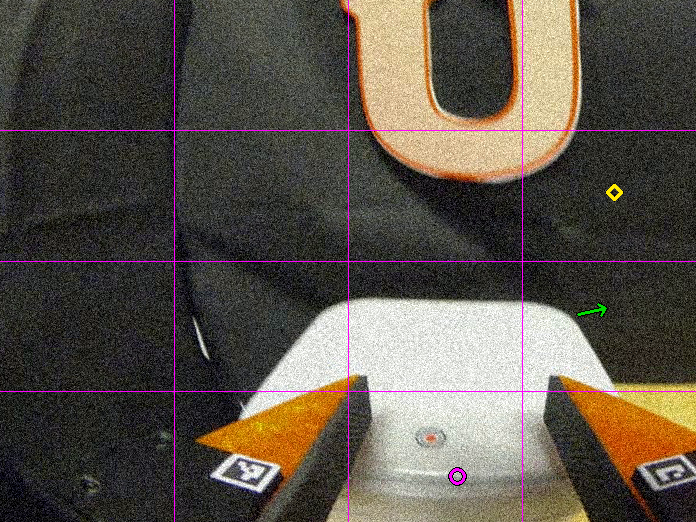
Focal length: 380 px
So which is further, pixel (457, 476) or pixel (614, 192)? Pixel (614, 192).
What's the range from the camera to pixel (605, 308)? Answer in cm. 39.7 centimetres.
